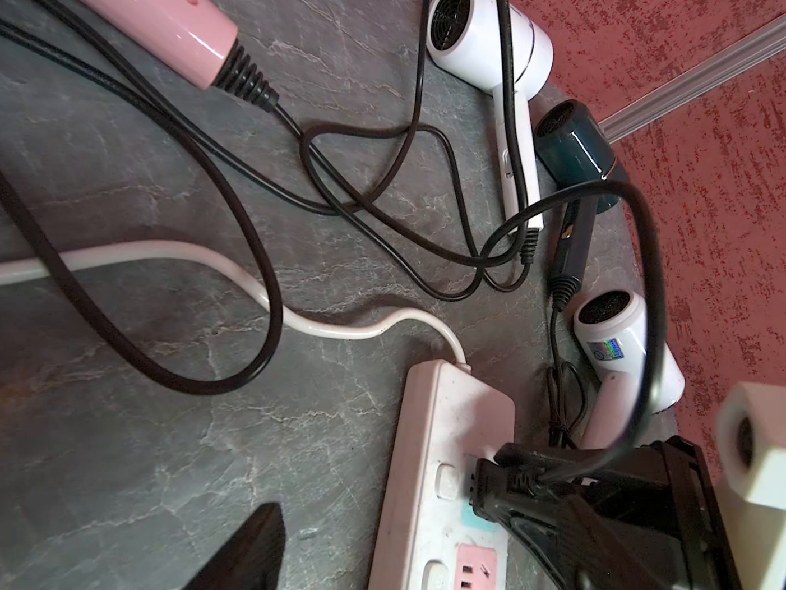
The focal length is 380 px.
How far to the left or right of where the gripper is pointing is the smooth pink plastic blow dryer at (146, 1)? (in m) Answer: left by 0.108 m
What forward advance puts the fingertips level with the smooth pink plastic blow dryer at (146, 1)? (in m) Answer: 0.121 m
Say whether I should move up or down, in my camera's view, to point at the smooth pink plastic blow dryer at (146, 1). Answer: up
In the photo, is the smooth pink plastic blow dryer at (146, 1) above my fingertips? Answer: yes
